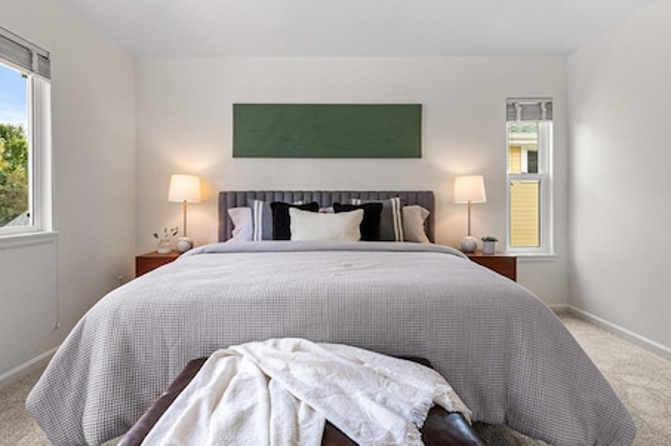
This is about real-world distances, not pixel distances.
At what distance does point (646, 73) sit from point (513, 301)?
235cm

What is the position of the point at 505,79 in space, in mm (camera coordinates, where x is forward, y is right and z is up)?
(3625, 1559, 1318)

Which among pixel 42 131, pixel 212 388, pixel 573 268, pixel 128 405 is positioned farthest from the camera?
pixel 573 268

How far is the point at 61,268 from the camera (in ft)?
8.76

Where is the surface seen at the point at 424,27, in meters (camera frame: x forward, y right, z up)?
(3.18, 0.72, 1.58)

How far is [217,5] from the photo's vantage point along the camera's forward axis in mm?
2983

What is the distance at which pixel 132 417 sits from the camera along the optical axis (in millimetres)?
1398

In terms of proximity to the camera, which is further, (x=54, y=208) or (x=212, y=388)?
(x=54, y=208)

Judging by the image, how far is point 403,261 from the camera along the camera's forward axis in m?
2.15

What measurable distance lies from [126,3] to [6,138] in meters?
1.26

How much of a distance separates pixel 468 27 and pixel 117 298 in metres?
3.16

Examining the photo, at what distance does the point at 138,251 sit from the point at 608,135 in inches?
160

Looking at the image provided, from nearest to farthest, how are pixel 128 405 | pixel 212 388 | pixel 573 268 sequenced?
1. pixel 212 388
2. pixel 128 405
3. pixel 573 268

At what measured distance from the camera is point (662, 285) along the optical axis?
2.63 meters

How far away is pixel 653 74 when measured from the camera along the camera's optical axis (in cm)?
265

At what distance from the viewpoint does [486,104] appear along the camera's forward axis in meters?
3.64

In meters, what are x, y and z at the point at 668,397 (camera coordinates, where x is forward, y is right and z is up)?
(2.07, 1.70, -0.89)

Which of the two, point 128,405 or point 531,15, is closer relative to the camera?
point 128,405

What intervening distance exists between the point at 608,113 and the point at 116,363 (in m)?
3.60

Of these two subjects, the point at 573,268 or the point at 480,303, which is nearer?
the point at 480,303

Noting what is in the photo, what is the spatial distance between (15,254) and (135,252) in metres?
1.36

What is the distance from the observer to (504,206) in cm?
369

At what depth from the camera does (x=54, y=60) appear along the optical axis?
2.58 metres
